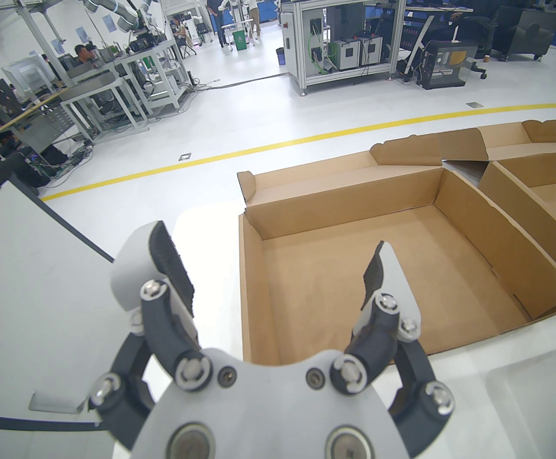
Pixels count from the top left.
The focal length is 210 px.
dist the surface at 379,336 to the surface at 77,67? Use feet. 16.4 feet
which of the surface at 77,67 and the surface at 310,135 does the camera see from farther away the surface at 77,67
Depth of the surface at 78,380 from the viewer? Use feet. 1.3 feet
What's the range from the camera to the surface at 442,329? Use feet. 0.7 feet
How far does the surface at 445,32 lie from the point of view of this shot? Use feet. 6.8 feet
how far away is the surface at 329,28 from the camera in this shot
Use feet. 8.5 feet
